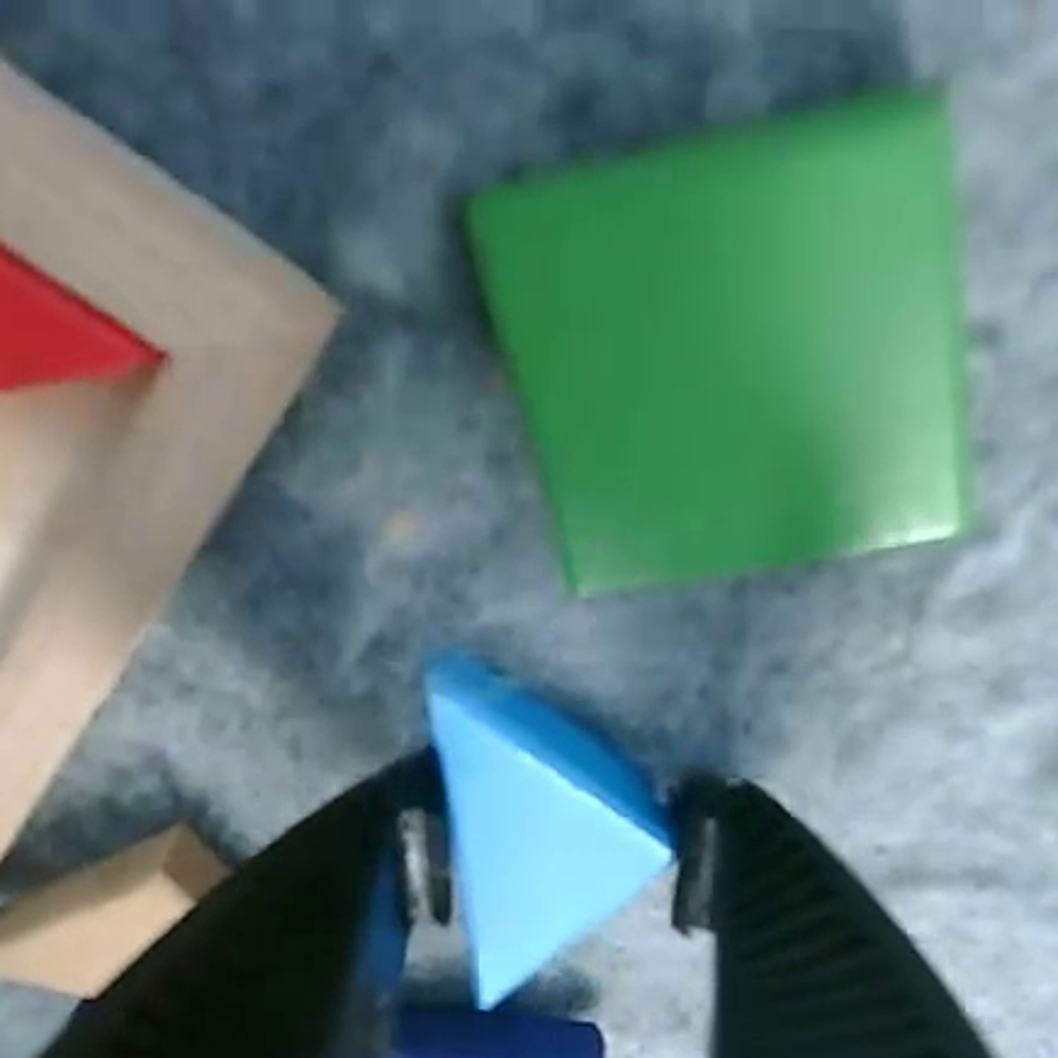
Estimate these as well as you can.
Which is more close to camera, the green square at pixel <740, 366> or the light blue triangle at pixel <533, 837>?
green square
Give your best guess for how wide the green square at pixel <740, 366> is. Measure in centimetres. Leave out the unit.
3.5
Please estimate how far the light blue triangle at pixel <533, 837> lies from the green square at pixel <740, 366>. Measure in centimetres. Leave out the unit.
5.1
